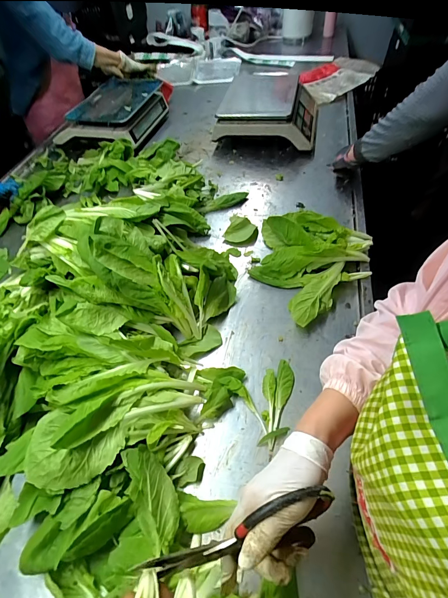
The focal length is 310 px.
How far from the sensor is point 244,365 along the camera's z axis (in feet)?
1.85

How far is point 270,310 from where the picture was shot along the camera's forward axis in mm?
629

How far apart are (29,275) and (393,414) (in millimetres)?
602

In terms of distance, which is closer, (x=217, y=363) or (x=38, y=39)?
(x=217, y=363)

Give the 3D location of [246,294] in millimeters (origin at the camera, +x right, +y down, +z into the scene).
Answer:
(48, -9, 656)

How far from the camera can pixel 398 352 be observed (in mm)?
236

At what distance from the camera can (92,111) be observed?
105.7cm

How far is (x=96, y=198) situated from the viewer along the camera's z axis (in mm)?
897

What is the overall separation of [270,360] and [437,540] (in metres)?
0.40

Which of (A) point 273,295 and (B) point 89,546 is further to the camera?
(A) point 273,295

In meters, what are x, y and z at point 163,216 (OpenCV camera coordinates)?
(-0.123, -0.168, 0.636)

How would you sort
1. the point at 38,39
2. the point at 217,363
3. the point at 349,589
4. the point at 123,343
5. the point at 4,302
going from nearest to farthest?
the point at 349,589 → the point at 123,343 → the point at 217,363 → the point at 4,302 → the point at 38,39

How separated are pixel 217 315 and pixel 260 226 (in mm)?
281

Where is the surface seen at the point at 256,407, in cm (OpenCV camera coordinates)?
(5.4, 17.7, 51.4)

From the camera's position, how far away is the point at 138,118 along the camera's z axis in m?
1.08

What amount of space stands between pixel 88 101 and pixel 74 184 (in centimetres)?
34.9

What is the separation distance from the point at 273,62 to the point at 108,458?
1.51 metres

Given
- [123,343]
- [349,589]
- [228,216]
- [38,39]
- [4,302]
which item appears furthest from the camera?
[38,39]

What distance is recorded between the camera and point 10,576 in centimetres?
41.0

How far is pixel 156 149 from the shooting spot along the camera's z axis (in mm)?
941

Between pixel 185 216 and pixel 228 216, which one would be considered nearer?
pixel 185 216

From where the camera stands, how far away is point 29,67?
1113 millimetres

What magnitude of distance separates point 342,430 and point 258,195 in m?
0.67
